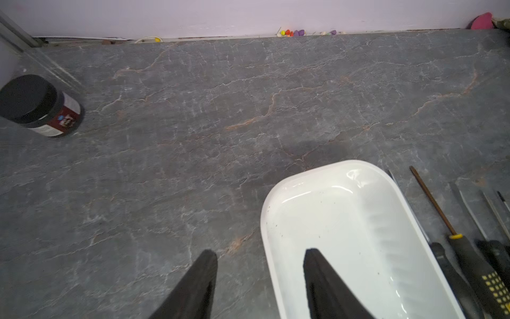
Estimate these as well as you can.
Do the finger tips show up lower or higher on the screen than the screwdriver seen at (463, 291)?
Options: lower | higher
higher
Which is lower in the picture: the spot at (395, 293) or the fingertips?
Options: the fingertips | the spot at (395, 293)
the spot at (395, 293)
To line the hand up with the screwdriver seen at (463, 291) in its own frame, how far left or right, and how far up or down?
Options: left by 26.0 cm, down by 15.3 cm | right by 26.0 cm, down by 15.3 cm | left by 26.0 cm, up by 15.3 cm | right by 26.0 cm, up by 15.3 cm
right by 26.0 cm, down by 15.3 cm
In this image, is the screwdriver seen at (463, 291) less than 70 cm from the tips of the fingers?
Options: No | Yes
Yes
